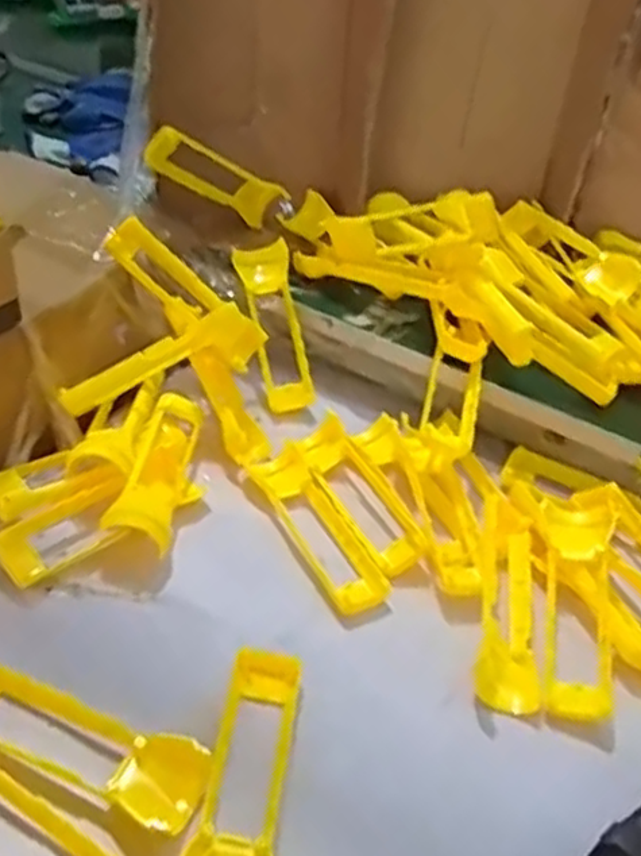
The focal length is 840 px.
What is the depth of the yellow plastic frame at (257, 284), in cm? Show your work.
Edge pixels: (258, 248), (299, 410)
Physical size ≈ 15.8 cm
Size in pixels = √((299 - 258)² + (410 - 248)²) = 167 px
Depth = focal length × physical size / size in pixels = 840 × 15.8 / 167 = 79.5 cm
